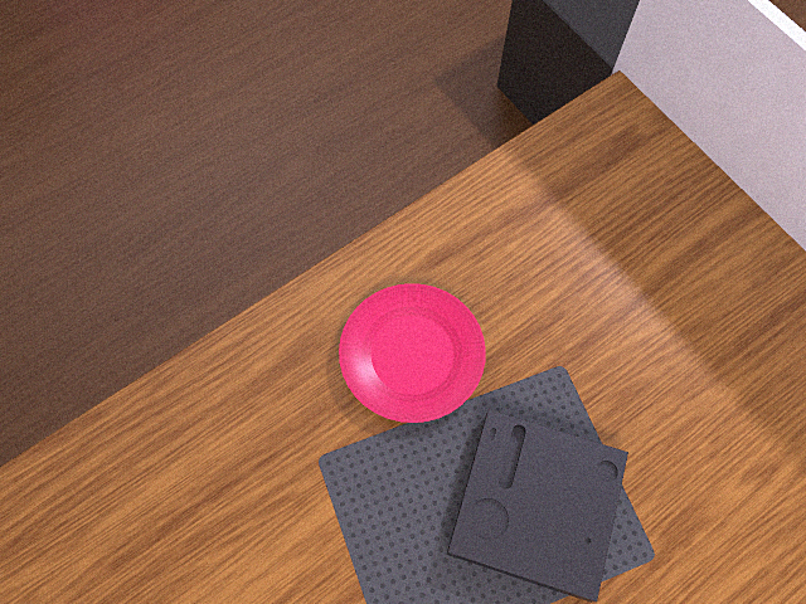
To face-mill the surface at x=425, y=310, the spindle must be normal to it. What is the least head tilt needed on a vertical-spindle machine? approx. 22°
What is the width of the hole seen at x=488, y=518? approx. 5 cm
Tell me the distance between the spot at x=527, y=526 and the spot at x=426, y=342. approx. 27 cm
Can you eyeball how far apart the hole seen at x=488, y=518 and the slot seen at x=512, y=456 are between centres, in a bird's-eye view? approx. 8 cm
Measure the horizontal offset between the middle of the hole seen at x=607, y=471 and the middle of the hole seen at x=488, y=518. approx. 16 cm
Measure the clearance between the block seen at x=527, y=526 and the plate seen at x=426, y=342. approx. 3 cm
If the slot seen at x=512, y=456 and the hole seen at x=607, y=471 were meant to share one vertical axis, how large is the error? approx. 11 cm
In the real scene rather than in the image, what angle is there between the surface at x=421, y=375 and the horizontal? approx. 0°
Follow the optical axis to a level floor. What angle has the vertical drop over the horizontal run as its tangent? approx. 68°
